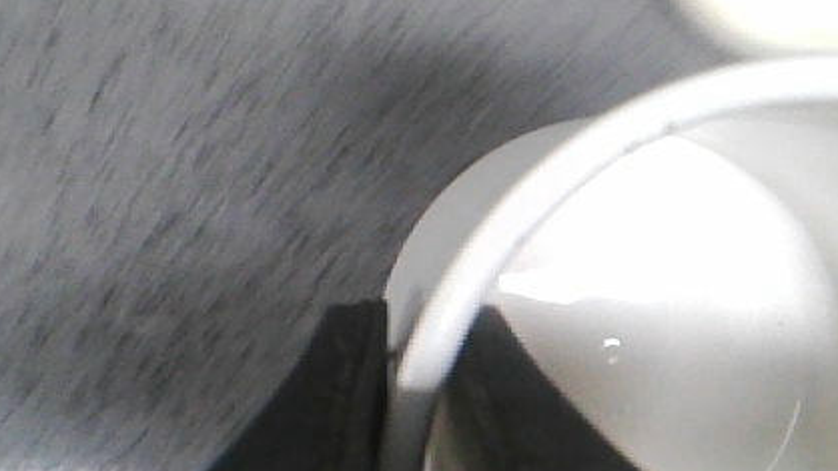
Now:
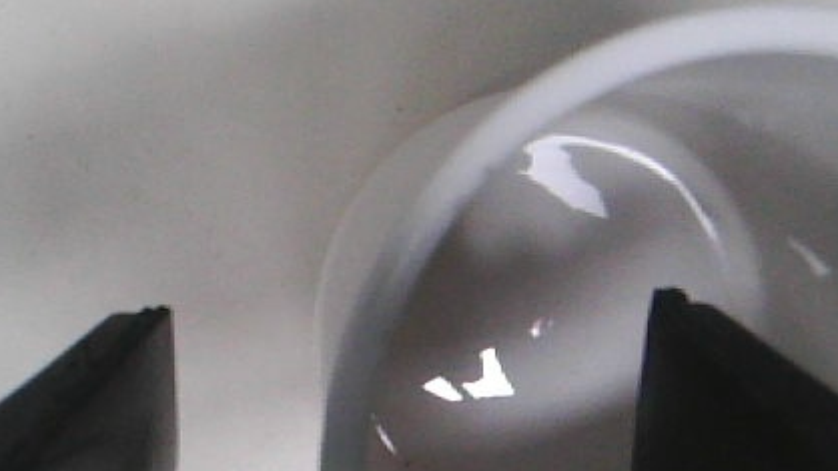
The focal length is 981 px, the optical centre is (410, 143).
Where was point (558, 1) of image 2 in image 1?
out of view
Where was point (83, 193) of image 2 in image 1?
out of view
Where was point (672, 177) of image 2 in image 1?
out of view
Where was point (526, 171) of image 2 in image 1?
out of view
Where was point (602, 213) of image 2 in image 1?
out of view
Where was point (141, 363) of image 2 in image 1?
on the gripper
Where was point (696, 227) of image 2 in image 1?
out of view
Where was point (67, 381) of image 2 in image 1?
on the gripper
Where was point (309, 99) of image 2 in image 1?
out of view
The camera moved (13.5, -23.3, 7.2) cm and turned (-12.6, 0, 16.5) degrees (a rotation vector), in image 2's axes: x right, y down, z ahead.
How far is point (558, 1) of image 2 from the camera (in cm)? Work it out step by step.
In image 1: out of view, so can't triangulate
Estimated depth ≈ 18.2 cm
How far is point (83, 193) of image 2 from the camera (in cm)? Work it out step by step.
In image 1: out of view, so can't triangulate
Estimated depth ≈ 17.0 cm
